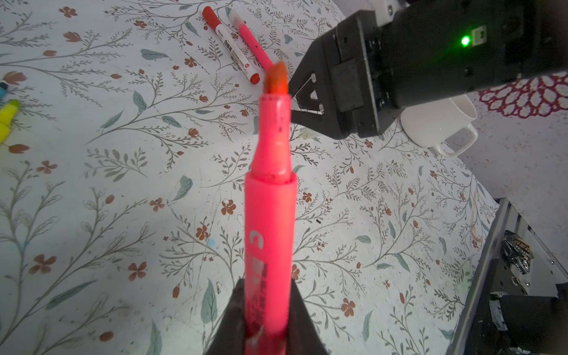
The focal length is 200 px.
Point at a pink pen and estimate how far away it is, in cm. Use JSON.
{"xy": [269, 298], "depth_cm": 6.2}
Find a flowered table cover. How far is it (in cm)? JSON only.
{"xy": [129, 147], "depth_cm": 20.4}
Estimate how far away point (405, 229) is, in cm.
30.5
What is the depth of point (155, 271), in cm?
17.1
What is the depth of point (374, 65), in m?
0.119
